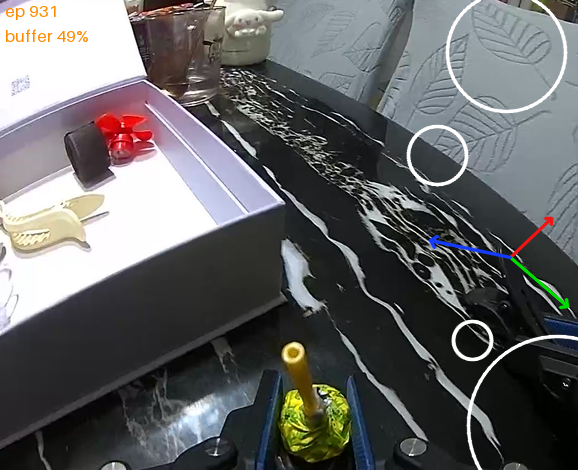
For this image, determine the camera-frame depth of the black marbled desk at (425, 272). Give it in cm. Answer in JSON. {"value_cm": 18.5}
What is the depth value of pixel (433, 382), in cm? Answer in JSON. {"value_cm": 13.3}
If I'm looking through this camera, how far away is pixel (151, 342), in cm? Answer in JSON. {"value_cm": 12.3}
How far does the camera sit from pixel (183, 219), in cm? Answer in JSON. {"value_cm": 20.3}
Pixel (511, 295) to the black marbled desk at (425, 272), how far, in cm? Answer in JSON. {"value_cm": 5.6}
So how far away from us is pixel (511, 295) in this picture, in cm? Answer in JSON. {"value_cm": 13.6}
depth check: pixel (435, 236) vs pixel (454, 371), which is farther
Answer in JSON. {"value": "pixel (435, 236)"}
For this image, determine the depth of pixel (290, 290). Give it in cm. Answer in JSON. {"value_cm": 16.9}
